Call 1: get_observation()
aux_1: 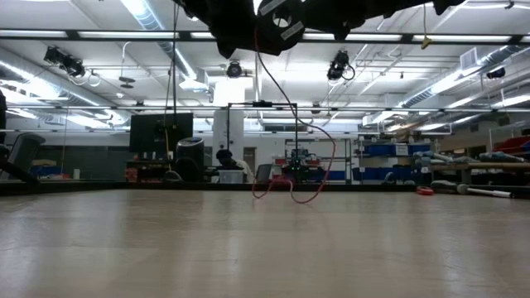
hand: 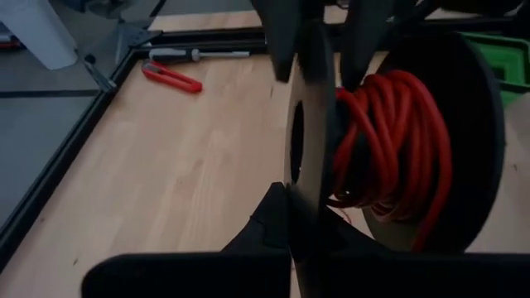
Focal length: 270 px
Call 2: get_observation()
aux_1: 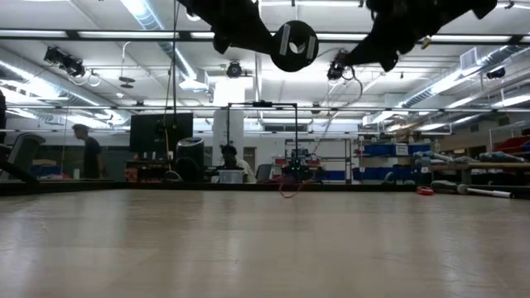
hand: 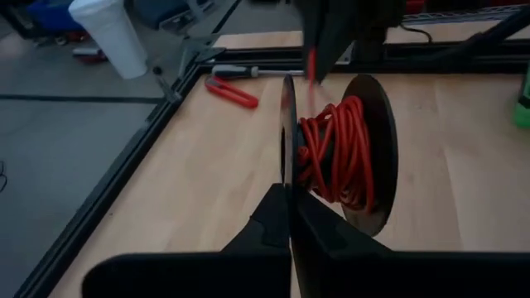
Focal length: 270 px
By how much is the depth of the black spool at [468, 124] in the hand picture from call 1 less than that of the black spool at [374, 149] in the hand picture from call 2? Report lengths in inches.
1.3 in
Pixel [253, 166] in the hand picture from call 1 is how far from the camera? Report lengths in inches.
approx. 14.7 in
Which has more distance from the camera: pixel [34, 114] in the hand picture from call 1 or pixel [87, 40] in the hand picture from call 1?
pixel [87, 40] in the hand picture from call 1
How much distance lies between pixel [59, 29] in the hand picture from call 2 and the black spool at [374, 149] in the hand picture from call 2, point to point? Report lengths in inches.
approx. 133.3 in
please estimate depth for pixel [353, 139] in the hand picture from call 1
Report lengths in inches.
approx. 3.5 in
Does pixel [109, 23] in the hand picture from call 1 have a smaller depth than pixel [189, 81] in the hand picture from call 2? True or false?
false
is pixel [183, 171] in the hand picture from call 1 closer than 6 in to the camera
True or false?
false
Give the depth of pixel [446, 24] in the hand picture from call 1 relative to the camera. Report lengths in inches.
approx. 19.3 in
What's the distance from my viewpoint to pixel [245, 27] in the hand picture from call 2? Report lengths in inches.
approx. 100.8 in
